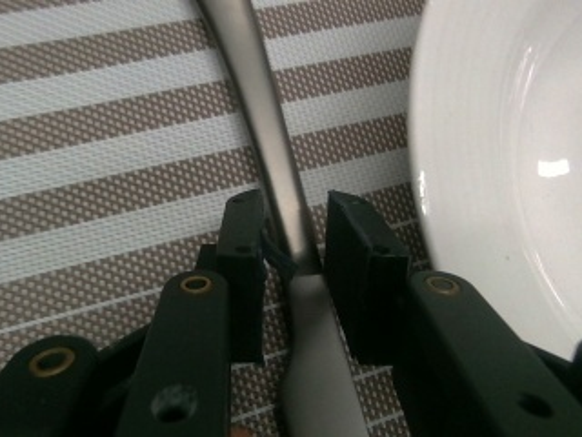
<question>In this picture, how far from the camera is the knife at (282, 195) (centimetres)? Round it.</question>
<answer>12</answer>
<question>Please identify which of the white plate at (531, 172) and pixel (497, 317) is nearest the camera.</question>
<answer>pixel (497, 317)</answer>
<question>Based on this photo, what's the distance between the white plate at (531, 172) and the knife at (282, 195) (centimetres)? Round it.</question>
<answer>8</answer>
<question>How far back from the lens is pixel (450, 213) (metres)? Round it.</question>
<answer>0.09</answer>
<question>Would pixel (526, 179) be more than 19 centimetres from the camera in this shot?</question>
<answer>No.</answer>
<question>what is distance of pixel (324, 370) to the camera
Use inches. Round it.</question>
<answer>4</answer>
